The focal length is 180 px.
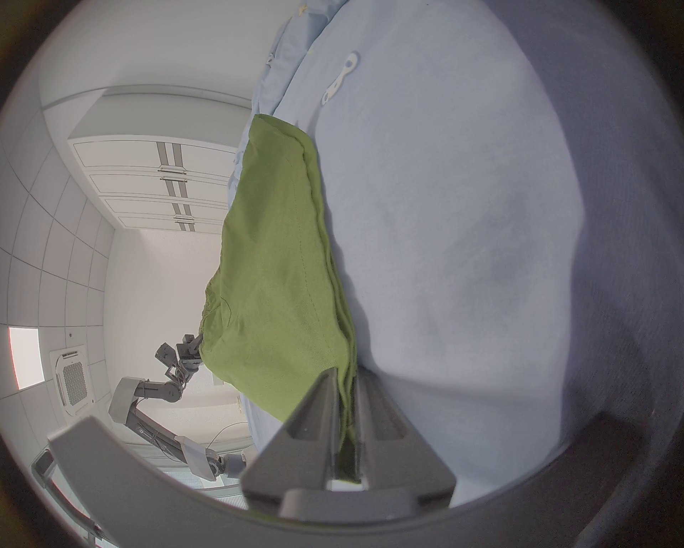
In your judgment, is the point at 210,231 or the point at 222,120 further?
the point at 210,231

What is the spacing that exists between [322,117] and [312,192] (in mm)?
67

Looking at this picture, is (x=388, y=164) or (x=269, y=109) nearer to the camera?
(x=388, y=164)

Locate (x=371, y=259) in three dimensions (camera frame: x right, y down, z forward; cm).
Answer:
(1.3, -0.6, 7.8)

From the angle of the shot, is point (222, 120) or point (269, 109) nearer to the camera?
point (269, 109)

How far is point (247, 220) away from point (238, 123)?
150.1 centimetres

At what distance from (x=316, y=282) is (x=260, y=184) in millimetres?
119

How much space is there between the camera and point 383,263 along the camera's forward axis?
72mm

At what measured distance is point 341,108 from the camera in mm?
93

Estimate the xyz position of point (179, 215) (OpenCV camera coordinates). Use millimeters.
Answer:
(-1790, -652, 1573)

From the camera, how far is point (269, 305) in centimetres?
15.1

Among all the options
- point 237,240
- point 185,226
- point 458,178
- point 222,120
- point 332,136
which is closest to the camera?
point 458,178

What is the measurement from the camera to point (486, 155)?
0.118ft

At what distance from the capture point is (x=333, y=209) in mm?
98

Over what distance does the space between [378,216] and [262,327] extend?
0.493 ft

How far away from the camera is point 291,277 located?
0.398 feet

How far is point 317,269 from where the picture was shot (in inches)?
3.91

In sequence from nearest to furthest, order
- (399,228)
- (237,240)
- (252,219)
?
1. (399,228)
2. (252,219)
3. (237,240)

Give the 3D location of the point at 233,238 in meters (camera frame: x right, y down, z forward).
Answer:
(-0.131, -0.044, 0.202)

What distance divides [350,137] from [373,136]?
21 millimetres

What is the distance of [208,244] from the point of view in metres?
2.274

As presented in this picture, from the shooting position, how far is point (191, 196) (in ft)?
4.413

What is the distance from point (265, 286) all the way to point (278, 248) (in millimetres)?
38
